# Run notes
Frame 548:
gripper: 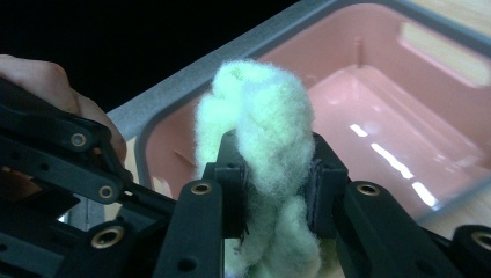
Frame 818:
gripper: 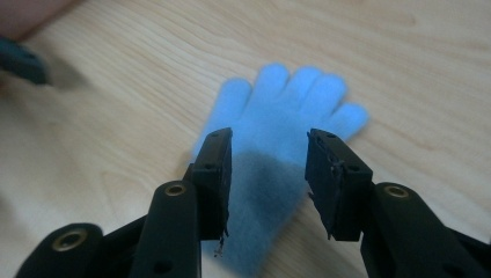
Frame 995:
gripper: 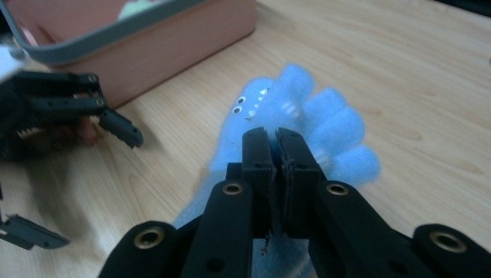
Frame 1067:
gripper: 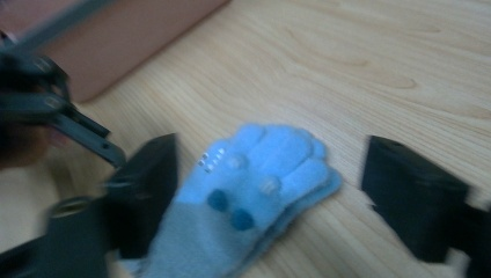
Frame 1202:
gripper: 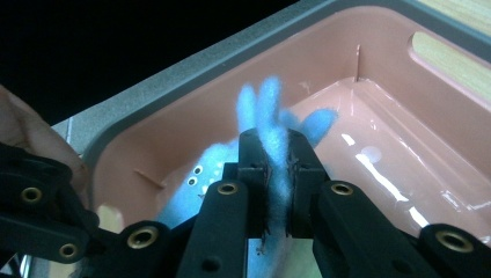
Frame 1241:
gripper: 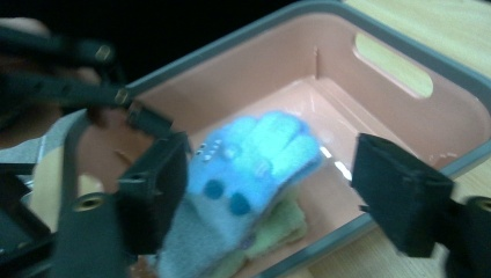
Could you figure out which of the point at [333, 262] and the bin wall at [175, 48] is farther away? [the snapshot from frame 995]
bin wall at [175, 48]
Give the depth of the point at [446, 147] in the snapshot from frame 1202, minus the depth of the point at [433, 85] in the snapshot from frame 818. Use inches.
1.3
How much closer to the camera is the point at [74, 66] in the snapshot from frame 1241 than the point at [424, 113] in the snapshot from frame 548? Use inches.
4.4
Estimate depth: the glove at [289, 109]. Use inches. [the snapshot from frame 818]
6.0
